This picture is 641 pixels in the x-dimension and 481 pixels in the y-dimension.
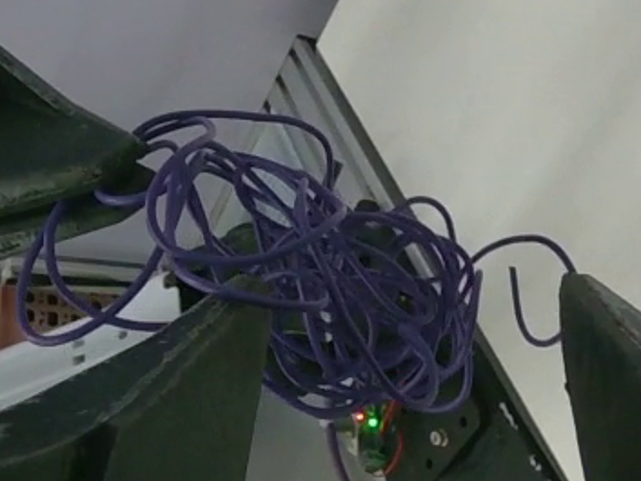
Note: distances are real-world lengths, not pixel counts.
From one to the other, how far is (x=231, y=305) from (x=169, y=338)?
0.017 metres

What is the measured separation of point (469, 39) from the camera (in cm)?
49.9

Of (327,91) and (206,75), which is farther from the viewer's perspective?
(206,75)

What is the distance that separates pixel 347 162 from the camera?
60.7 centimetres

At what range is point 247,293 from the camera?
0.446 feet

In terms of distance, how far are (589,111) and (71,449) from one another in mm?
380

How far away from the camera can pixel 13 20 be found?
633 millimetres

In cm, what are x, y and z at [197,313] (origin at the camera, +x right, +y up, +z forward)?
(-1.8, -1.1, 12.4)

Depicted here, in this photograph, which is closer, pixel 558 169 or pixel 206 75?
pixel 558 169

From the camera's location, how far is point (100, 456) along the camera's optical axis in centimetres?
7.7

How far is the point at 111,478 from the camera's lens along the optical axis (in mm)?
79

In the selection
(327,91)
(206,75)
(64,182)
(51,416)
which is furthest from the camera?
(206,75)

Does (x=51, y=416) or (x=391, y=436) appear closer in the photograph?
(x=51, y=416)

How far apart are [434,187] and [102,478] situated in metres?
0.450

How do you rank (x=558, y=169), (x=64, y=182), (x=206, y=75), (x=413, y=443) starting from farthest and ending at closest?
(x=206, y=75), (x=413, y=443), (x=558, y=169), (x=64, y=182)

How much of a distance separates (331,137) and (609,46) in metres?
0.279

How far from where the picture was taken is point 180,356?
0.343 feet

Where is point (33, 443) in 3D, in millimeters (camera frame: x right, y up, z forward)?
(-26, -18, 76)

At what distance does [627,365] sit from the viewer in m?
0.098

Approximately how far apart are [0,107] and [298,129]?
0.499 metres

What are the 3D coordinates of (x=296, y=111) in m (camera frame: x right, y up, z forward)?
(-0.018, 0.114, 0.696)

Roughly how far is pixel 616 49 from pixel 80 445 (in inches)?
15.03

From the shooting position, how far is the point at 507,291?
0.444 m
